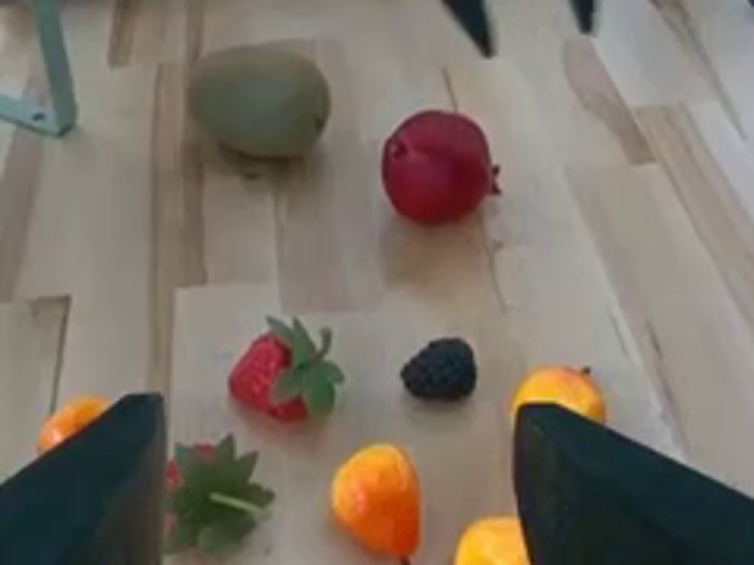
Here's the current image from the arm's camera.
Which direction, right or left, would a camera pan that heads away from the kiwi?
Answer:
right
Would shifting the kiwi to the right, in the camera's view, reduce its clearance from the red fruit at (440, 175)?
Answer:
yes
